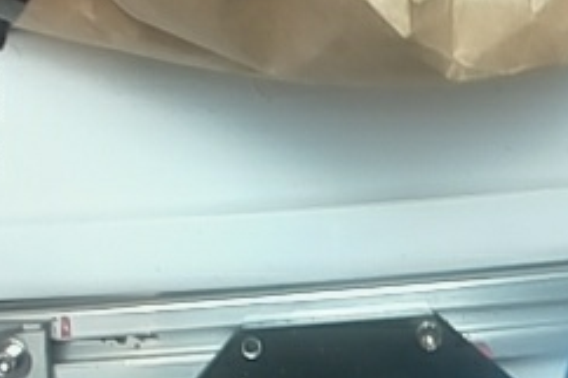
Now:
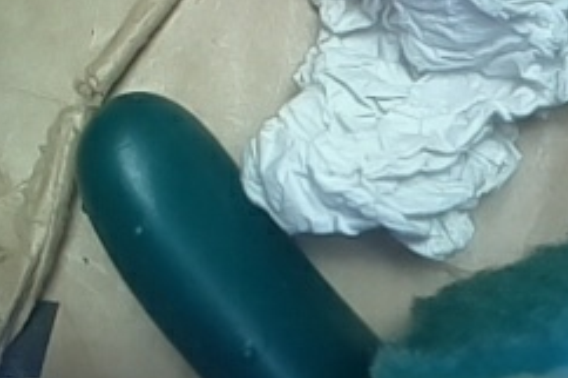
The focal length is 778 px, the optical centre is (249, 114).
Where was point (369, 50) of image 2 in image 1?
out of view
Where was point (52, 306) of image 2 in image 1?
out of view
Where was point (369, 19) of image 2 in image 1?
out of view
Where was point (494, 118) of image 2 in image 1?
out of view
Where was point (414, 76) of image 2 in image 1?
out of view
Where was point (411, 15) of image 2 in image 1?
out of view
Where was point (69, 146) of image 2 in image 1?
out of view
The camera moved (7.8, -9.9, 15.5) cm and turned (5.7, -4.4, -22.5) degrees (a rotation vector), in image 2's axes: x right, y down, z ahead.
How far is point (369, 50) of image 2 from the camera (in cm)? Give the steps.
Same point in image 1: out of view, so can't triangulate
Estimated depth ≈ 12.4 cm
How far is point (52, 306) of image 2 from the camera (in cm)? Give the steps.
Same point in image 1: out of view, so can't triangulate
Estimated depth ≈ 13.2 cm
